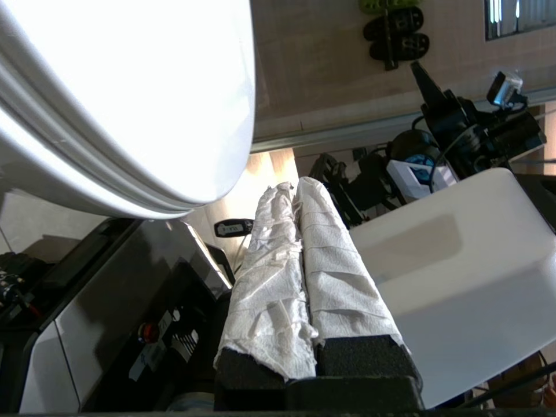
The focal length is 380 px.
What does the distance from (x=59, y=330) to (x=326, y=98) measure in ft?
4.925

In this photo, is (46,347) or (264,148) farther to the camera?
(264,148)

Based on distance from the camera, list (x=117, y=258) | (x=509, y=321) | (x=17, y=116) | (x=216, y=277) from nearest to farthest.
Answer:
(x=17, y=116) → (x=509, y=321) → (x=117, y=258) → (x=216, y=277)

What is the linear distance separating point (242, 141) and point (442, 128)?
13.74 inches

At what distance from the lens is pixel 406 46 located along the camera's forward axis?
4.916ft

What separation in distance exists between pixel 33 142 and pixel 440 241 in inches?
11.59

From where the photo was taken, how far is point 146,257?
1.642 feet

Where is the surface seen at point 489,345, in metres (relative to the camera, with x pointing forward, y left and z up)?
(0.272, -0.150, -0.098)

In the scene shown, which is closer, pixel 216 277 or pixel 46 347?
pixel 46 347

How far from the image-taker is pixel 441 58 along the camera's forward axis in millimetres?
1491

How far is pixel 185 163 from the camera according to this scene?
0.245 m

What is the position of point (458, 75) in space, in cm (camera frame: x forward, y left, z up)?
(149.1, -69.6, 51.4)

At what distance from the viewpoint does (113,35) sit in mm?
189

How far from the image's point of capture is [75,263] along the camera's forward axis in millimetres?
434

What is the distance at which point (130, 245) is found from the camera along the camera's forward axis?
473 mm

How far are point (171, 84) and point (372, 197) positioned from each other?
1.519 feet

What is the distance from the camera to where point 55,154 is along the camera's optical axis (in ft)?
0.607

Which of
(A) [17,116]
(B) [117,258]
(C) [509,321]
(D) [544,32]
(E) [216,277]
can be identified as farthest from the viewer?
(D) [544,32]

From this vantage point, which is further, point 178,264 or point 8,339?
point 178,264

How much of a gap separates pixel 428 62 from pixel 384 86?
0.179 metres

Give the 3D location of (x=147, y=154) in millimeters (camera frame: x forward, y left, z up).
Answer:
(208, 74, 30)

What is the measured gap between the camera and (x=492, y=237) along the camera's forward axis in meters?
0.282

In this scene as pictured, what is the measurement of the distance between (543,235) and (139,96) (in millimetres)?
271
